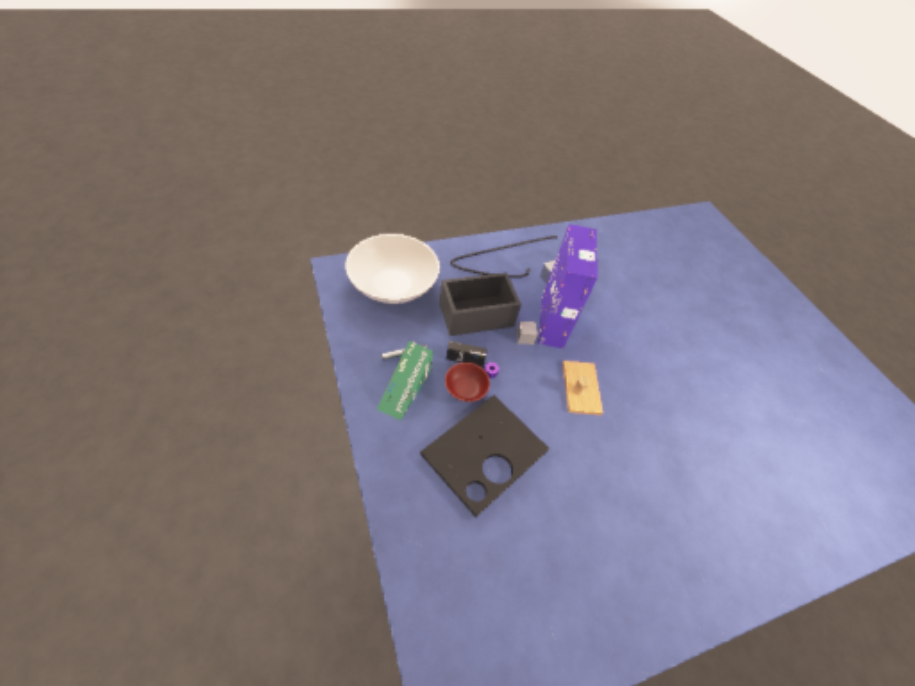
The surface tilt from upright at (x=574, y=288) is 0 degrees.
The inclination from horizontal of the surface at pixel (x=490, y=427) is 1 degree.
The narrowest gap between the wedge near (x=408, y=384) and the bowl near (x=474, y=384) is 3.3 cm.
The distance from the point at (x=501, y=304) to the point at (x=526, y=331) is 7.5 cm.
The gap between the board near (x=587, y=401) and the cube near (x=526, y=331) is 7.0 cm.
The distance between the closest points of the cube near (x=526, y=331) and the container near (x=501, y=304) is 1.1 cm.
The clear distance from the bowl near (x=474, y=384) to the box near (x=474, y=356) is 1.3 cm.
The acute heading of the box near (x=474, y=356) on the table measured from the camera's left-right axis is 9 degrees.
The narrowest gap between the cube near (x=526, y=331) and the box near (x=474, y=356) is 8.4 cm.
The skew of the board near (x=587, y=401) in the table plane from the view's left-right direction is 88 degrees.
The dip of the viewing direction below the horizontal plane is 52 degrees.
